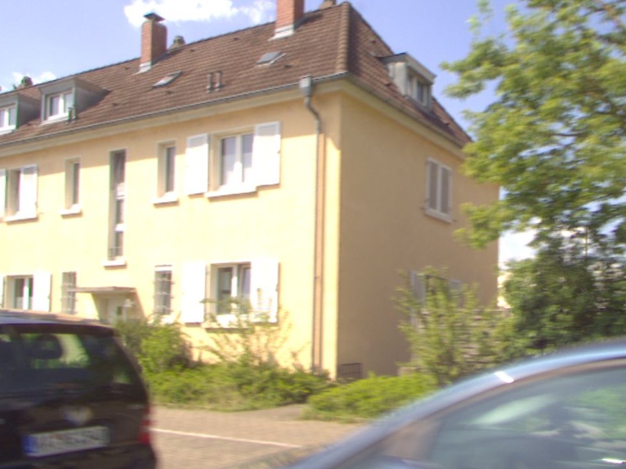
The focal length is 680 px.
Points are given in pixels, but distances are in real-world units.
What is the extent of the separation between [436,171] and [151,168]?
707cm

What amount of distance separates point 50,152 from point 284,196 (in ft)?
27.4

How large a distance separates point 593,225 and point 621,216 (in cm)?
110

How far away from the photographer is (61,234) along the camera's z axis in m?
19.6

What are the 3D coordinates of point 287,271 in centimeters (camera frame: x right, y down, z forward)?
(-50, 77, 1482)

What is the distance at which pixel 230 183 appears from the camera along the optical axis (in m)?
16.4

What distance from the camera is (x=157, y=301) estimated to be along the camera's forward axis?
17156mm

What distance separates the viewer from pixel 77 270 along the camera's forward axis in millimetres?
19301

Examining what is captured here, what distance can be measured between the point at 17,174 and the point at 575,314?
665 inches

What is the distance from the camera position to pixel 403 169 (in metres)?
16.3

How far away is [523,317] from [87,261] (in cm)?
1215

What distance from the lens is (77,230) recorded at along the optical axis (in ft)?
62.9

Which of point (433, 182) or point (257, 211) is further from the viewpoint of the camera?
point (433, 182)

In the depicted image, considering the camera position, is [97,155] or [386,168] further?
[97,155]

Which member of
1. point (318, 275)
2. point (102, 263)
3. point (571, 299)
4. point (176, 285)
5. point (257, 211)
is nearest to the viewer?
point (571, 299)

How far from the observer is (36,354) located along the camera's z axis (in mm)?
5063

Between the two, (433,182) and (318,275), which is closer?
(318,275)

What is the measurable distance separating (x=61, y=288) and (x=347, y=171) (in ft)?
30.1

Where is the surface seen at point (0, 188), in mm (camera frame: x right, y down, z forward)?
(-8779, -1168, 21354)

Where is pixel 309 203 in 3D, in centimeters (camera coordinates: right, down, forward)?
(-3, -62, 1466)

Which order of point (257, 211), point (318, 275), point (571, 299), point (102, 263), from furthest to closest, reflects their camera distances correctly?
point (102, 263), point (257, 211), point (318, 275), point (571, 299)

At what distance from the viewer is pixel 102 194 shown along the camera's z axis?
18.7 meters

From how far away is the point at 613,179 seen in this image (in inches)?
310
